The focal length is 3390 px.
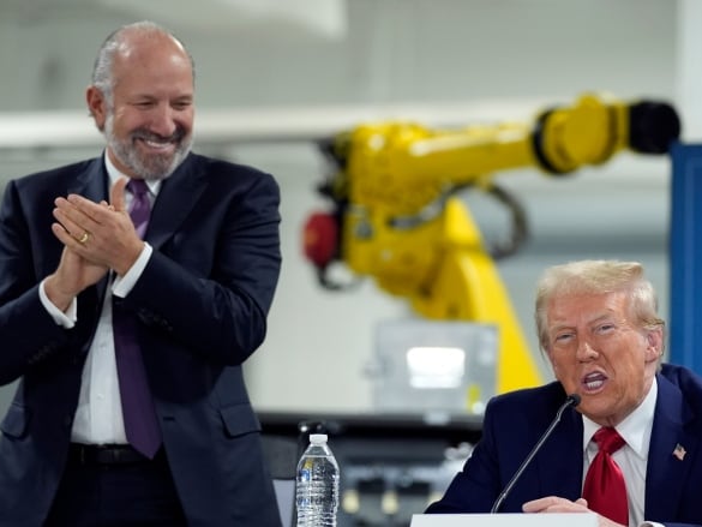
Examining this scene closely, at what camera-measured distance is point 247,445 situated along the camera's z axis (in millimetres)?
5777

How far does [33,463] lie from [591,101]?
885 cm

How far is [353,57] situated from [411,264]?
841 cm

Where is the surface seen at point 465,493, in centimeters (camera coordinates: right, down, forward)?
(19, 39, 575)

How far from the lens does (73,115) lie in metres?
24.7

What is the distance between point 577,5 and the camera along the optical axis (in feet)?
80.0

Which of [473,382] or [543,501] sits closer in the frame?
[543,501]

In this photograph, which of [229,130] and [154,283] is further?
[229,130]

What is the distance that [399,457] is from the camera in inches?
519

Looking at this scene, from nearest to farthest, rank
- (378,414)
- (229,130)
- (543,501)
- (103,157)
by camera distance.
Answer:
1. (543,501)
2. (103,157)
3. (378,414)
4. (229,130)

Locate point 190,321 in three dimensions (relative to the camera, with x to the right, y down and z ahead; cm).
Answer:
(-26, 9, 549)

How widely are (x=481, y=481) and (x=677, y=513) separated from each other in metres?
0.44

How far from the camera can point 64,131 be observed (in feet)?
80.2

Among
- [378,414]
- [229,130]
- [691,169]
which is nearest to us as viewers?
[691,169]

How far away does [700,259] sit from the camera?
1024 cm

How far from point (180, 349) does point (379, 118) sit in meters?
17.7

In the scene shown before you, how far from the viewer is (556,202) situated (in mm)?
26238

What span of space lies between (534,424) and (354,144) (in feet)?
37.7

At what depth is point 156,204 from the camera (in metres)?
5.87

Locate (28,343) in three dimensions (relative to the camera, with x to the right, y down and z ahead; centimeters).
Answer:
(-53, 13, 556)

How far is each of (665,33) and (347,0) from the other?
244 centimetres

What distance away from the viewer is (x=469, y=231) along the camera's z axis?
1712 centimetres

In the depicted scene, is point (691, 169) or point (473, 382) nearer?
point (691, 169)
